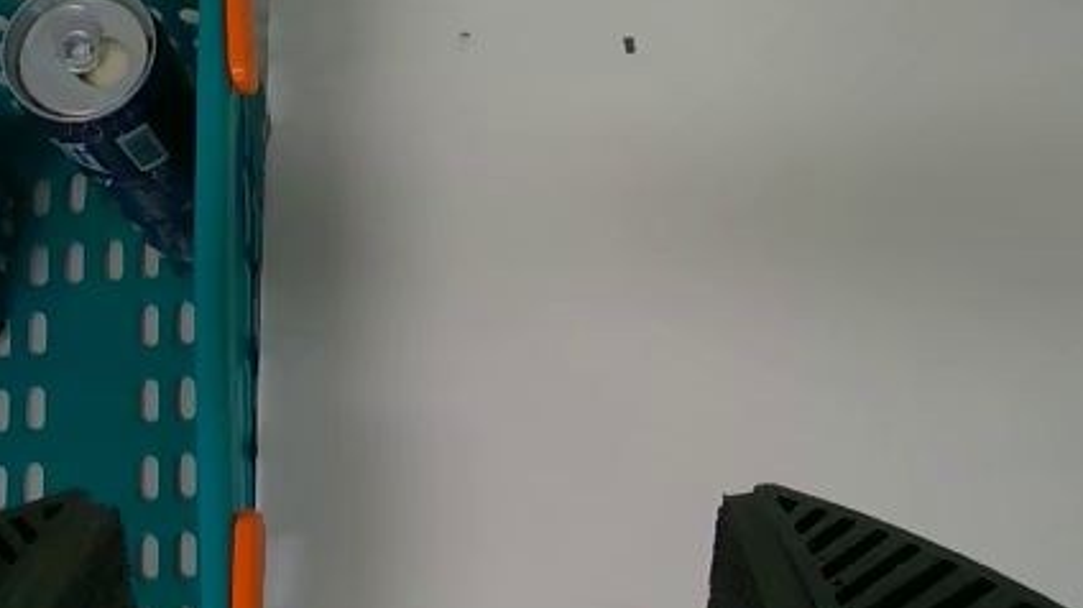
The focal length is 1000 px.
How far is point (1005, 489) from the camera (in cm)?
31.7
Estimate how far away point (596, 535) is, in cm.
32.0
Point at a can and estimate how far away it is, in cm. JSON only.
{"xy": [93, 70], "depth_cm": 34.1}
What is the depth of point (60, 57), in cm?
34.2
